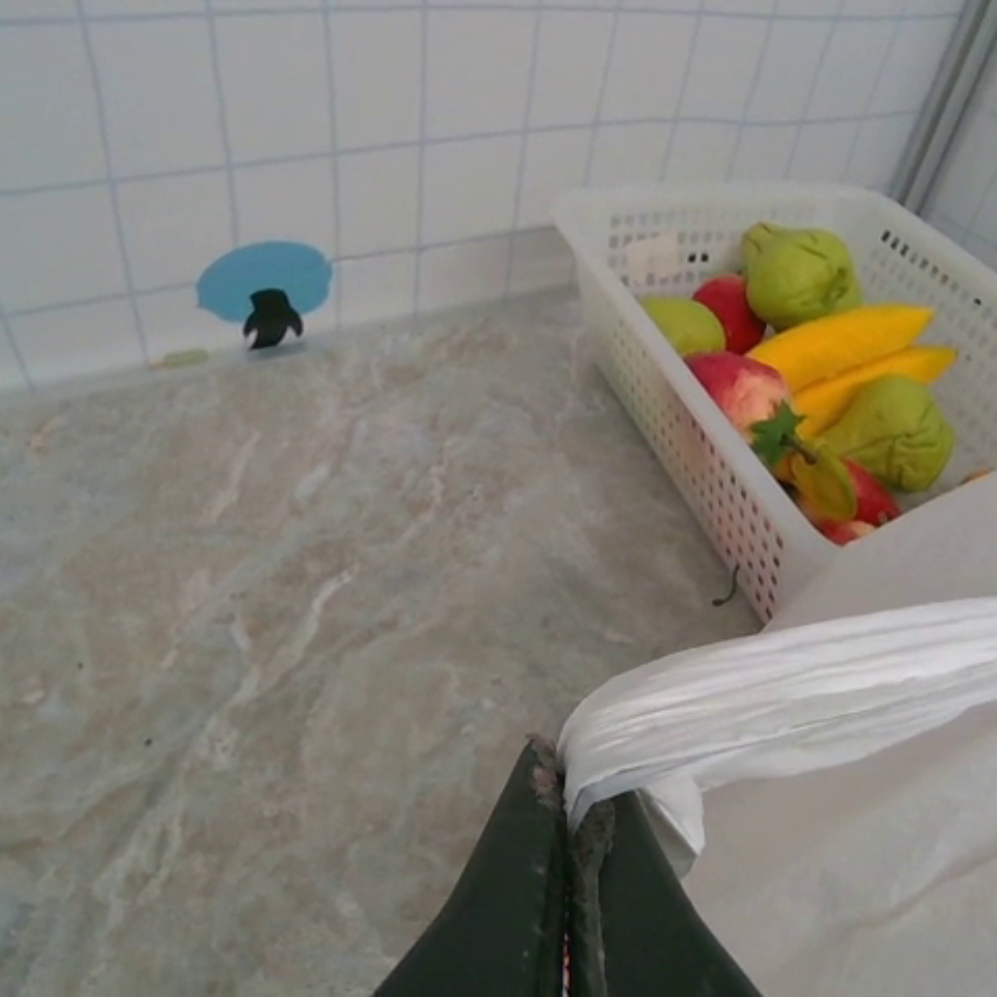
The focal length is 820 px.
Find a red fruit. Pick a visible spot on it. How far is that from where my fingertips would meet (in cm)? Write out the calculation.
Where the fingertips would meet: pixel (565, 782), depth ≈ 9.6 cm
Red fruit: pixel (748, 389), depth ≈ 38.3 cm
Ahead = object depth - fingertip depth = 38.3 - 9.6 = 28.7 cm
Right of the fingertips ≈ 9.0 cm
Down from the fingertips ≈ -8.6 cm
Total distance = √(ahead² + right² + down²) = √(28.7² + 9.0² + (-8.6)²) = 31.3 cm
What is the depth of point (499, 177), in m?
0.588
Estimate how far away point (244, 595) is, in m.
0.395
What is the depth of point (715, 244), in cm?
57.7
